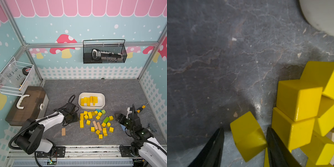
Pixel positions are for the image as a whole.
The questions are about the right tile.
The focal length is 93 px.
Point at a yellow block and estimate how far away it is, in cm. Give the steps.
Position in the image: (248, 139)
Opposite edges: (235, 144), (261, 128)
Apparent size = √((261 - 235)² + (144 - 128)²) = 31 px
True size ≈ 2.4 cm
Distance = focal length × true size / apparent size = 93 × 2.4 / 31 = 7.2 cm
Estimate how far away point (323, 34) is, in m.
0.11
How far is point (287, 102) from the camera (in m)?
0.09
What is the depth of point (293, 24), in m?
0.10
